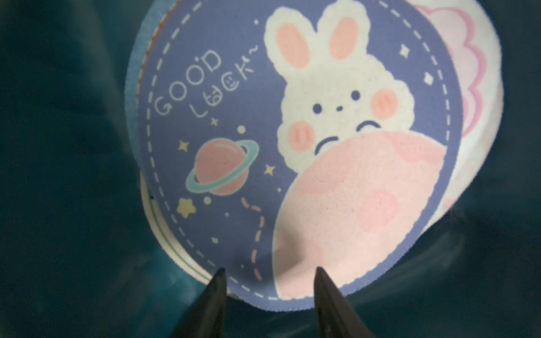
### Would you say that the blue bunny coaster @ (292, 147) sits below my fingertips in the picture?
No.

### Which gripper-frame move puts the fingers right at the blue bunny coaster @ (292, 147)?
Looks like 1.2cm right, 5.1cm up and 3.4cm forward.

